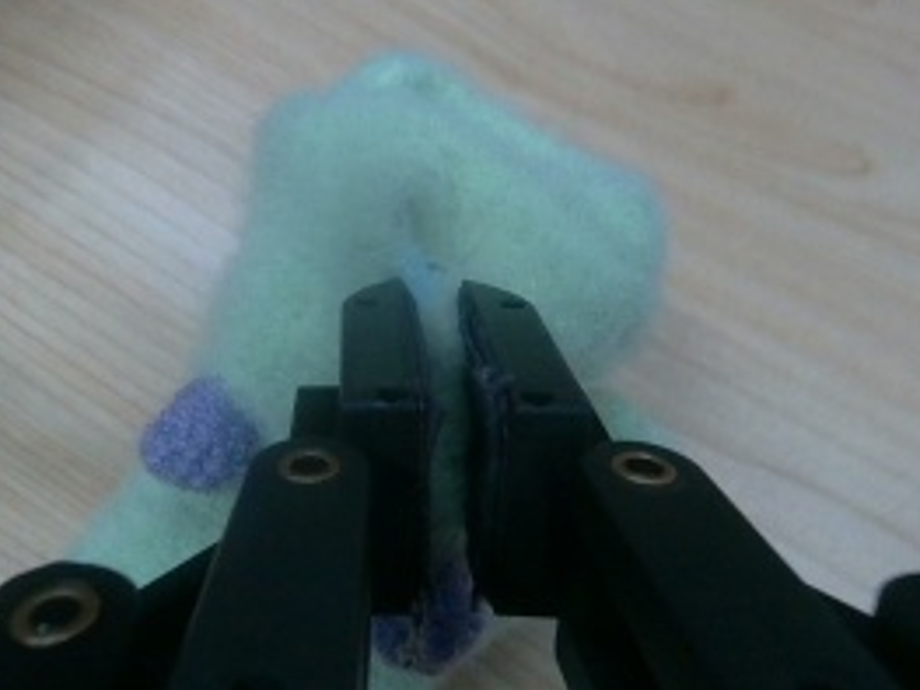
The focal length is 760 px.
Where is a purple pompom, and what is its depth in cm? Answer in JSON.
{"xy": [201, 443], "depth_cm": 9.1}
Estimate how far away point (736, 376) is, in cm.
18.2
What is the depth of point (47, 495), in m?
0.167
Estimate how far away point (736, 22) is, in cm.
23.1
